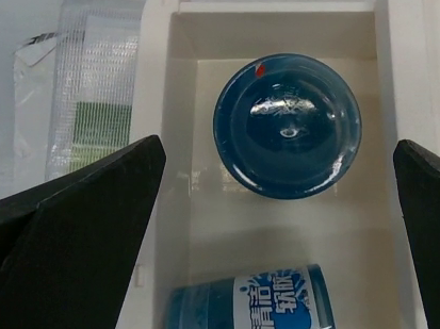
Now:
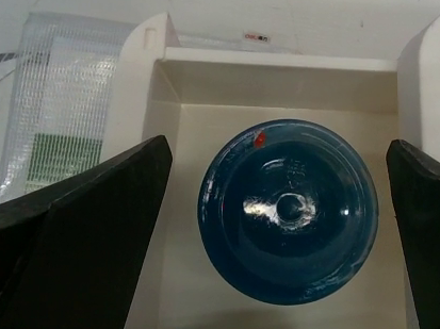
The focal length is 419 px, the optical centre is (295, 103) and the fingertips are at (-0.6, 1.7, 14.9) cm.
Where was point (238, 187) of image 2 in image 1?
[245, 108]
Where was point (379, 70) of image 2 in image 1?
[359, 11]
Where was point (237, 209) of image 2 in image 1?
[244, 125]
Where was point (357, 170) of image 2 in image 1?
[341, 89]
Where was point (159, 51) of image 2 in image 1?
[174, 6]
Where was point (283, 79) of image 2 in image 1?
[281, 25]
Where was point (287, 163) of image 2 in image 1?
[283, 89]
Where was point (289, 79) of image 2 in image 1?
[285, 25]
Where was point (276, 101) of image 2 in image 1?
[276, 49]
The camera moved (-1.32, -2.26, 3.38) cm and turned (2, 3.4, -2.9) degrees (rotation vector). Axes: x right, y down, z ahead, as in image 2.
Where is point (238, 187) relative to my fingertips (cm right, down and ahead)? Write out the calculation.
Same point in image 1: (245, 108)
Lens distortion: small
Without the rotation = (245, 108) rotated by (-2, -3.4, 2.9) degrees = (219, 120)
Disparity in y = 120 - 187 = -67 px
Pixels from centre = 120 - 103 = 17 px
Depth = (focal length · move down - pixels from centre · move ahead) / disparity = (419 · (-2.26) - 17 · 3.38) / (-67) = (-946.94 - 57.46) / (-67) = -1004.4 / (-67) = 15.0 cm
Right of the camera = (x - centre x) · depth / focal length = (238 - 295) · 15.0 / 419 = -2.0 cm
Down from the camera = (y - centre y) · depth / focal length = (187 - 103) · 15.0 / 419 = 3.0 cm
Offset = (right, down, depth) - fingertips = (-2.0, 3.0, 15.0) - (-0.6, 1.7, 14.9) = (-1.4, 1.3, 0.1) cm
Between the fingers? yes
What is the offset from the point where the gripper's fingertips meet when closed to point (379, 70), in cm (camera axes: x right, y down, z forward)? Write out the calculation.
Same point in image 1: (359, 11)
Lens distortion: small
Without the rotation = (359, 11) rotated by (-2, -3.4, 2.9) degrees = (338, 30)
Disparity in x = 338 - 379 = -41 px
Pixels from centre = 338 - 295 = 43 px
Depth = (focal length · move right - pixels from centre · move ahead) / disparity = (419 · (-1.32) - 43 · 3.38) / (-41) = (-553.08 - 145.34) / (-41) = -698.42 / (-41) = 17.0 cm
Right of the camera = (x - centre x) · depth / focal length = (379 - 295) · 17.0 / 419 = 3.4 cm
Down from the camera = (y - centre y) · depth / focal length = (70 - 103) · 17.0 / 419 = -1.3 cm
Offset = (right, down, depth) - fingertips = (3.4, -1.3, 17.0) - (-0.6, 1.7, 14.9) = (4.0, -3.0, 2.1) cm
Between the fingers? no
